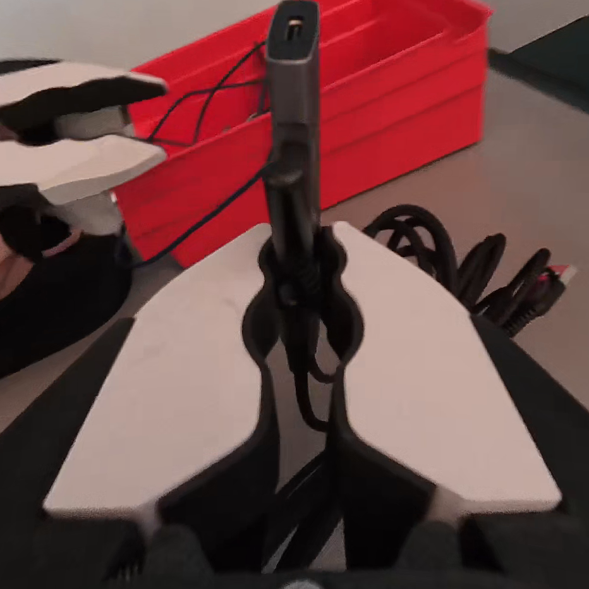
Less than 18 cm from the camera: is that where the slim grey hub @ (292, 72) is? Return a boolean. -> True
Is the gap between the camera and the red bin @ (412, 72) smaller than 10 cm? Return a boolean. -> False
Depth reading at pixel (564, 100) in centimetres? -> From the viewpoint of this photo, pixel (564, 100) is 40.0 cm away.
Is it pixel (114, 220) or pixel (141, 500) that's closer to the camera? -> Of pixel (114, 220) and pixel (141, 500), the camera is closer to pixel (141, 500).
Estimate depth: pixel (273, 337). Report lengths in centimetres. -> In camera coordinates, pixel (273, 337) has a depth of 11.1 cm.
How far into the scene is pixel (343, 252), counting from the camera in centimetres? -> The scene depth at pixel (343, 252) is 11.3 cm.
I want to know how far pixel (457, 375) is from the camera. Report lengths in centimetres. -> The z-distance from the camera to pixel (457, 375) is 8.3 cm.
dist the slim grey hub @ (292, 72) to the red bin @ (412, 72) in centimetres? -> The real-world distance between the slim grey hub @ (292, 72) and the red bin @ (412, 72) is approximately 28.7 cm.
